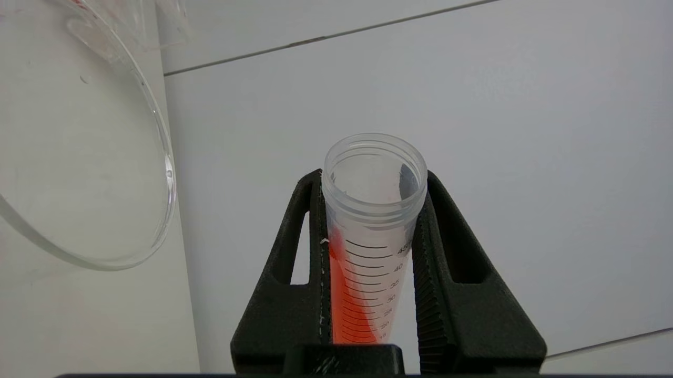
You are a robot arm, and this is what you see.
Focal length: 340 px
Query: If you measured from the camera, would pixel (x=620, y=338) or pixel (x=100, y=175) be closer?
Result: pixel (x=100, y=175)
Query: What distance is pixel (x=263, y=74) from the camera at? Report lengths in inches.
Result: ~15.9 in
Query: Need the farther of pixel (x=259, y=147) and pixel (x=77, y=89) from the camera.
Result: pixel (x=259, y=147)
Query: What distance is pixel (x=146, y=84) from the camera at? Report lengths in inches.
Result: ~13.9 in
